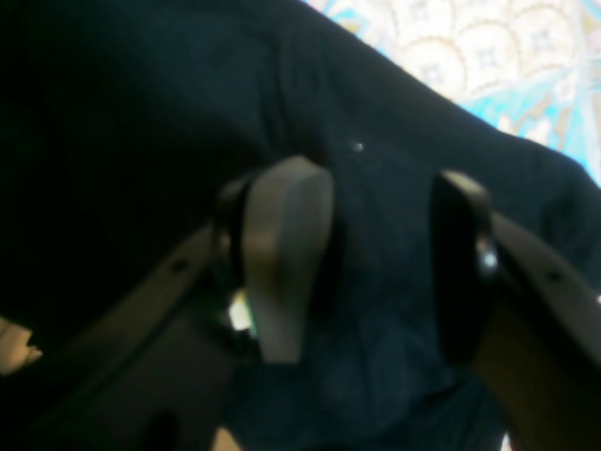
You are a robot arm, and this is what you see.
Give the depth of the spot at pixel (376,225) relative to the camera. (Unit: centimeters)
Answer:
18.3 centimeters
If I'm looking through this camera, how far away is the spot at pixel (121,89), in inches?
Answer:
6.8 inches
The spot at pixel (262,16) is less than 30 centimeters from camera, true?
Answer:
Yes
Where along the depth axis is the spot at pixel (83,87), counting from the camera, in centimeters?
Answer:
17.3 centimeters
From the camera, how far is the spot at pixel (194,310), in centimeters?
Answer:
8.3 centimeters
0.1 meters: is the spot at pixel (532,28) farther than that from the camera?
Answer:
Yes
